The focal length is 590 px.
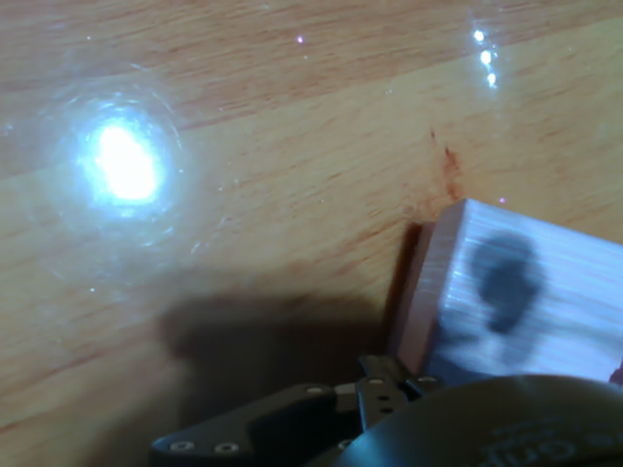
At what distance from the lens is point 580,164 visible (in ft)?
1.03

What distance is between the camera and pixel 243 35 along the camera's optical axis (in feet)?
0.87

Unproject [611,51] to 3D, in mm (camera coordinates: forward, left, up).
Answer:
(318, -157, 95)

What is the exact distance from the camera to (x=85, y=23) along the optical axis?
0.815 ft

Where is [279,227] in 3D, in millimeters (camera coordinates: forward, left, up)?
(271, 15, 3)

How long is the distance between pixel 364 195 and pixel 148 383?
0.430 ft

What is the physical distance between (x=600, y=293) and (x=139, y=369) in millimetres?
185

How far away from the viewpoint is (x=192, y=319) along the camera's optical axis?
10.26 inches

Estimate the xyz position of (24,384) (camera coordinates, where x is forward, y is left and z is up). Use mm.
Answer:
(242, 121, -64)

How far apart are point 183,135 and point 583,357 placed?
0.593ft

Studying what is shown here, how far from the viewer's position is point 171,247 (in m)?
0.26

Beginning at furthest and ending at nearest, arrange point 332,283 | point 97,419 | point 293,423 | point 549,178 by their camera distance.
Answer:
point 549,178 > point 332,283 > point 97,419 > point 293,423

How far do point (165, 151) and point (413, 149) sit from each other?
0.12m

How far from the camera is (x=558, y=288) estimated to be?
0.21 m

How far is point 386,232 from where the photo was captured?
0.28 metres

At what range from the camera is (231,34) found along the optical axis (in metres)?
0.27

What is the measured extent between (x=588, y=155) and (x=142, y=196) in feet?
0.74

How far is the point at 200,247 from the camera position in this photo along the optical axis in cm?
26.2

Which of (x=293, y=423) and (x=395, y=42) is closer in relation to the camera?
(x=293, y=423)

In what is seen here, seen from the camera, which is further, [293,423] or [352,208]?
[352,208]

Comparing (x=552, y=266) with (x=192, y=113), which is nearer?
(x=552, y=266)

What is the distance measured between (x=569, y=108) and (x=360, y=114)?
4.47 inches

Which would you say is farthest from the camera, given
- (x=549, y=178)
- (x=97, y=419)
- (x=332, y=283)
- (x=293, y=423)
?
(x=549, y=178)
